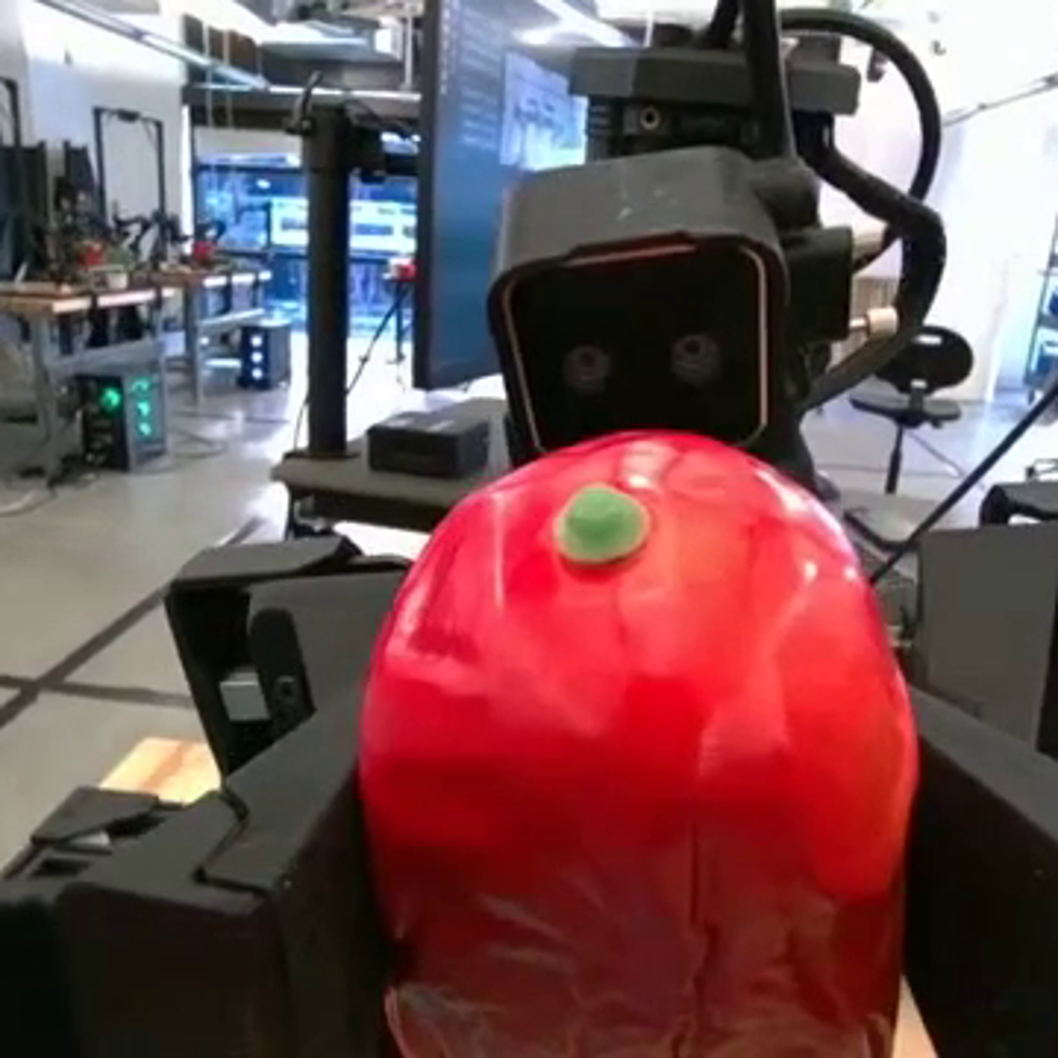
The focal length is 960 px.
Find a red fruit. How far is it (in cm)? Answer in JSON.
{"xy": [636, 753], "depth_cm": 6.2}
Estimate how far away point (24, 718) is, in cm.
246.1
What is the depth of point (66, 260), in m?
4.85
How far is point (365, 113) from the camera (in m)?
1.06
